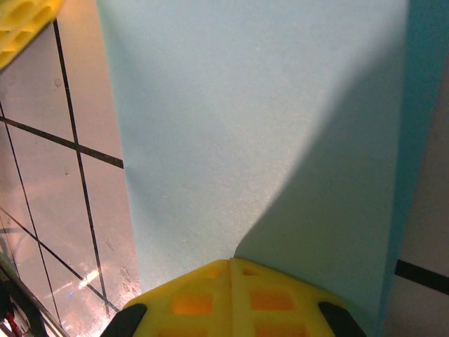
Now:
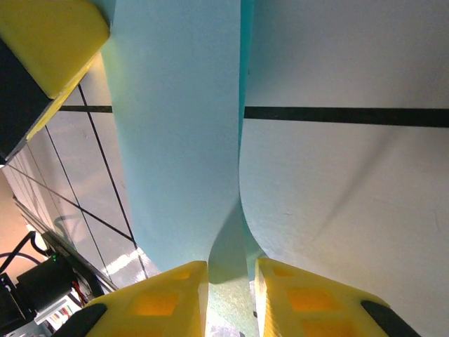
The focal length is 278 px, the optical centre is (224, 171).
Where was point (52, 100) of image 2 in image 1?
moved
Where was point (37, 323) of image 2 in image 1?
out of view
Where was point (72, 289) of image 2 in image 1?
[5, 320]
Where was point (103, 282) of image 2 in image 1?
[48, 321]
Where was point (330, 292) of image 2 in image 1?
on the gripper
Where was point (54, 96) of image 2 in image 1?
moved
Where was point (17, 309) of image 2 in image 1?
out of view
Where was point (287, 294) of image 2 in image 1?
on the gripper
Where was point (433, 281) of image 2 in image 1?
out of view
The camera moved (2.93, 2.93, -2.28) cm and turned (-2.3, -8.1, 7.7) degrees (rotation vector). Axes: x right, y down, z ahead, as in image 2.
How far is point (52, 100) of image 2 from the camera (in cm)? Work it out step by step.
Match in image 1: it moved, so can't triangulate
Estimated depth: about 10.6 cm
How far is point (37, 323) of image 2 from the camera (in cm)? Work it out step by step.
Match in image 1: out of view, so can't triangulate
Estimated depth: about 37.7 cm
